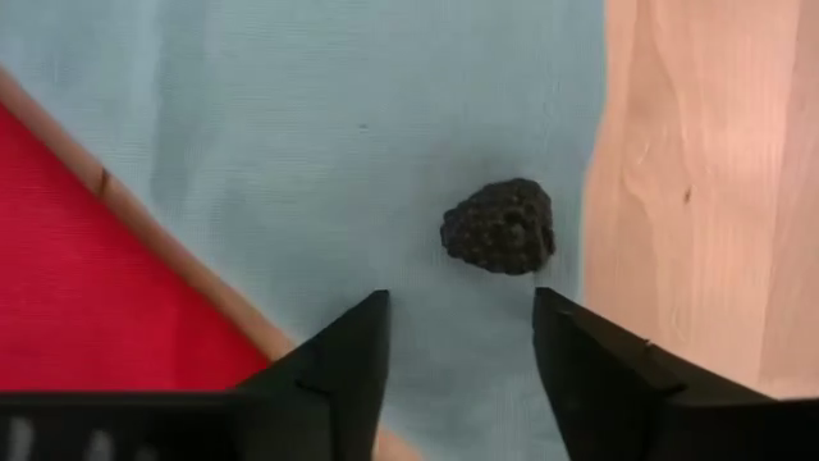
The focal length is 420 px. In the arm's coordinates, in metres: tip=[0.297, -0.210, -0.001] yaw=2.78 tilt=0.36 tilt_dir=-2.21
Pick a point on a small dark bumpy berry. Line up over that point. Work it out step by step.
Small dark bumpy berry: pixel (503, 227)
Going straight down, the gripper lands at: (451, 307)
Error right in the picture ≈ 0.008 m
Error up in the picture ≈ 0.020 m
Picture right, in the arm's axes = (cos(yaw), sin(yaw)) = (cos(2.78), sin(2.78)) = (-0.935, 0.354)
Picture up, in the arm's axes = (-sin(yaw), cos(yaw)) = (-0.354, -0.935)
Move = error right · picture right + error up · picture up = 0.008 · (-0.935, 0.354) + 0.020 · (-0.354, -0.935) = (-0.015, -0.016) m
Target = tip + move = (0.297, -0.210) + (-0.015, -0.016) = (0.282, -0.226) m
Length of the move = √((-0.015)² + (-0.016)²) = 0.022 m
Lined up before moving (within 0.02 m)? 0.022 ≥ 0.02, so no
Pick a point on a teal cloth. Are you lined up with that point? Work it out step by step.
Teal cloth: pixel (320, 153)
Going straight down, the gripper lands at: (451, 307)
Error right in the picture ≈ -0.033 m
Error up in the picture ≈ 0.040 m
Picture right, in the arm's axes = (cos(yaw), sin(yaw)) = (cos(2.78), sin(2.78)) = (-0.935, 0.354)
Picture up, in the arm's axes = (-sin(yaw), cos(yaw)) = (-0.354, -0.935)
Move = error right · picture right + error up · picture up = -0.033 · (-0.935, 0.354) + 0.040 · (-0.354, -0.935) = (0.017, -0.049) m
Target = tip + move = (0.297, -0.210) + (0.017, -0.049) = (0.314, -0.259) m
Length of the move = √(0.017² + (-0.049)²) = 0.052 m
Lined up (within 0.02 m)? 0.052 ≥ 0.02, so no
